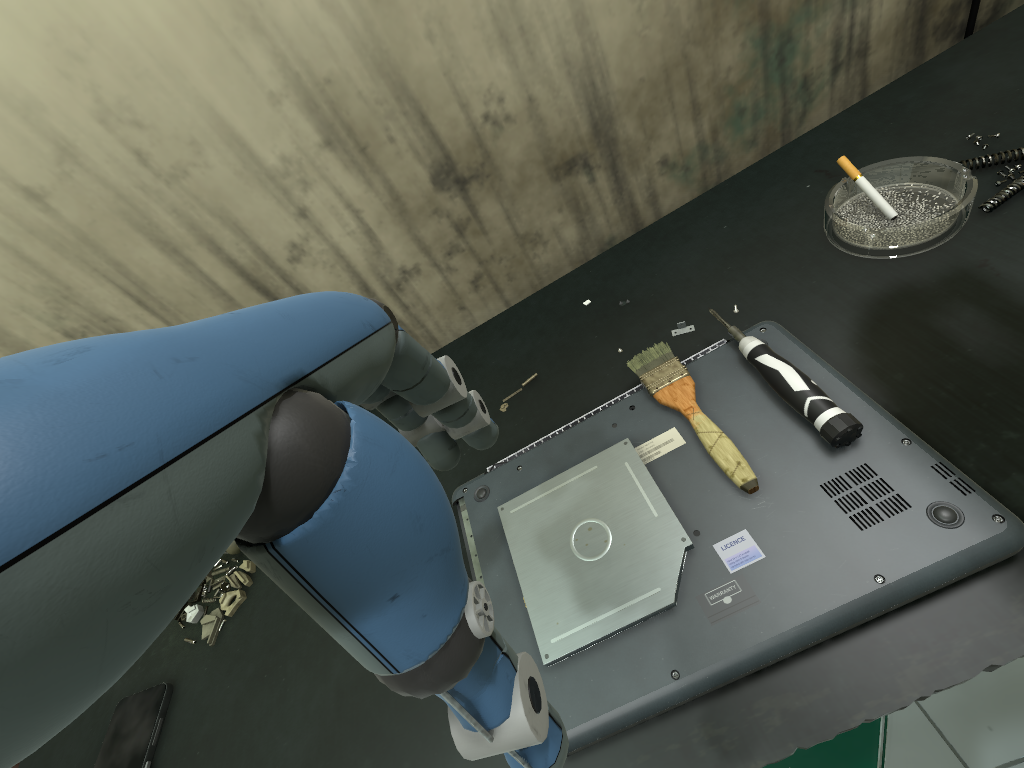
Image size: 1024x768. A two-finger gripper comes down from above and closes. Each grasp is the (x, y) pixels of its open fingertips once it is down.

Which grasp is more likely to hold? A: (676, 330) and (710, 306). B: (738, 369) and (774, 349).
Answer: B

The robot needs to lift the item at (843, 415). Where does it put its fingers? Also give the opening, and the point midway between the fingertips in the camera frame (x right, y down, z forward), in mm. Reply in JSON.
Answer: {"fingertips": [[745, 383], [791, 358]], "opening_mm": 41, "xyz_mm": [207, -11, 374]}

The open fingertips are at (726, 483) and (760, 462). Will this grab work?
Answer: No

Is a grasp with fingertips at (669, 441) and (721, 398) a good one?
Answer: Yes

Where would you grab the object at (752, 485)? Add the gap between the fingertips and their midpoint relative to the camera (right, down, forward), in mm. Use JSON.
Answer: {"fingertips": [[640, 407], [707, 378]], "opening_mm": 61, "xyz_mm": [141, 8, 404]}

